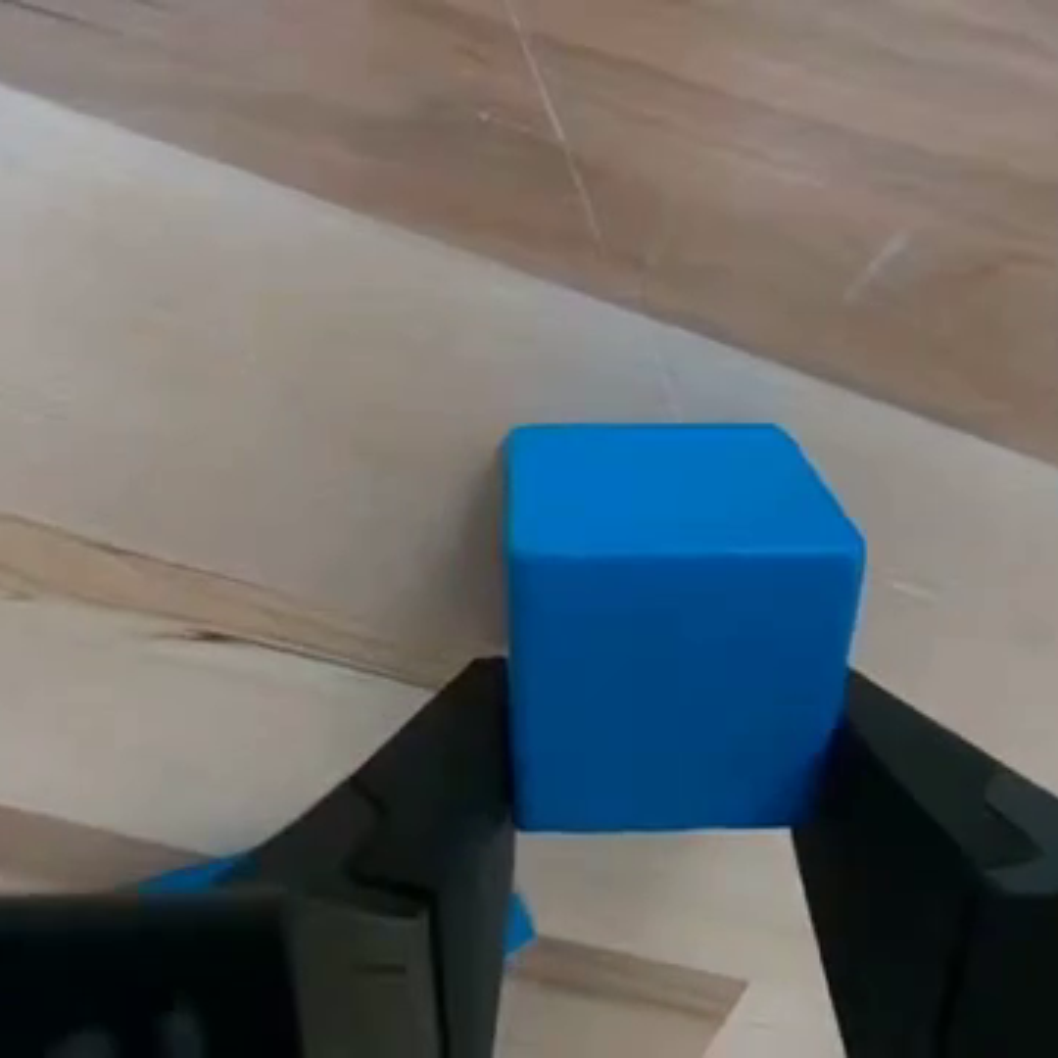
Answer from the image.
Does the blue block at column 686, row 545 measure wider than 1cm across?
Answer: yes
